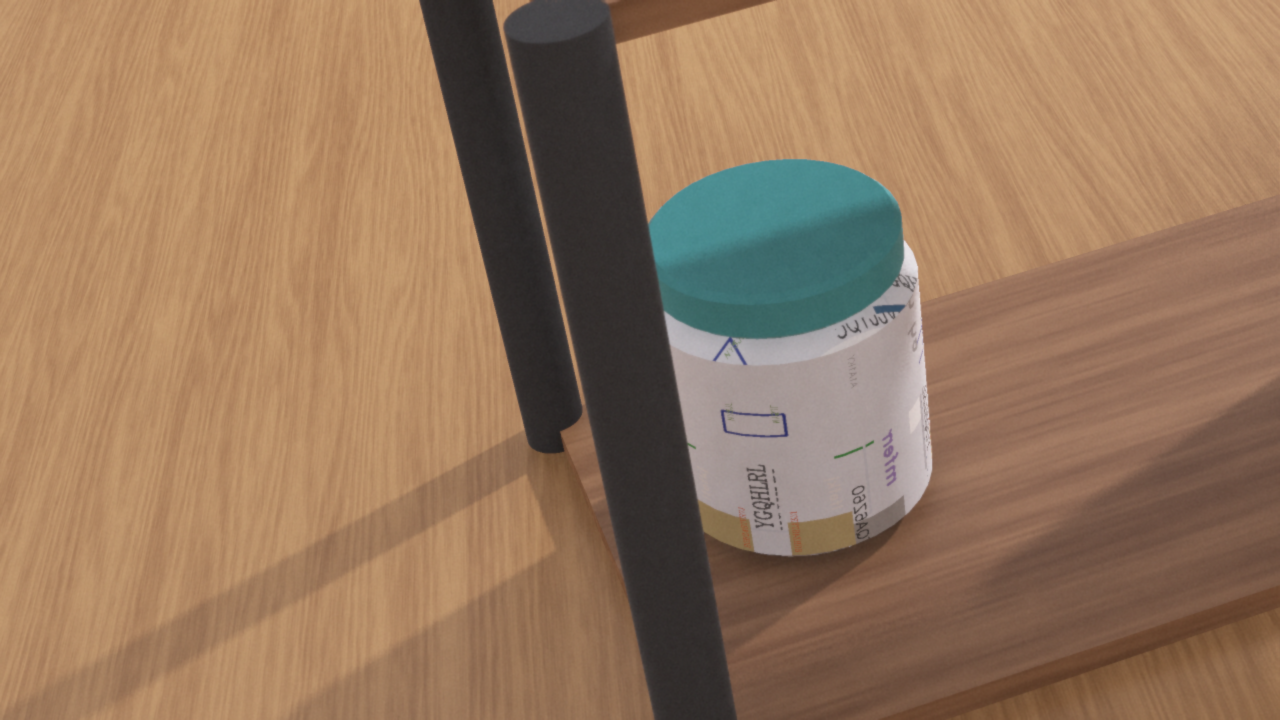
In camera coordinates, the spot at (745,309) has a depth of 49.0 centimetres.
The actual distance between the jar at pixel (795,354) and the spot at (741,639) is close to 8.7 centimetres.
Seen from the camera, the jar at pixel (795,354) lies at a depth of 49.6 centimetres.
From the viewpoint of this photo, the spot at (943,155) is 73.3 centimetres away.
The distance from the camera to the spot at (358,550) is 59.3 centimetres.
The segment joining the spot at (943,155) and the spot at (802,470) has a length of 25.5 centimetres.
Comparing the spot at (1157,331) with the spot at (802,470), the object at greater depth is the spot at (1157,331).
A string stretched from the spot at (894,526) to the spot at (745,309) would measure 10.0 centimetres.
